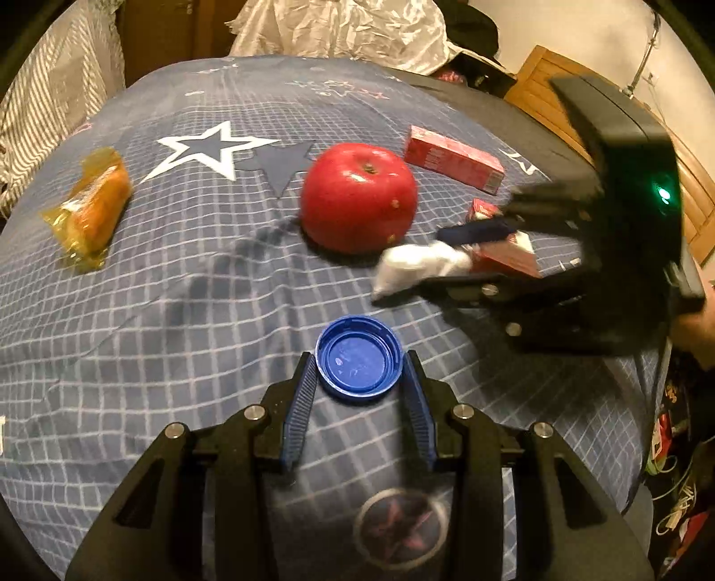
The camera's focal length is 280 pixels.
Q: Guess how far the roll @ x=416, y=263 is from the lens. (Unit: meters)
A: 0.144 meters
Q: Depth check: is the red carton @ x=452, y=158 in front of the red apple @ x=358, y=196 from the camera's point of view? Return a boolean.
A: False
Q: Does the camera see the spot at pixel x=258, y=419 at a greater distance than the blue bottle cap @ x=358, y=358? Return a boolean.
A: False
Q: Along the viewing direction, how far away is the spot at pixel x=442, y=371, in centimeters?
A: 13.7 centimeters
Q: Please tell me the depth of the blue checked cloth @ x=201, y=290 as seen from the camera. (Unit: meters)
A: 0.129 meters
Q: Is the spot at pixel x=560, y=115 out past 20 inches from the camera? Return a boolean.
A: True
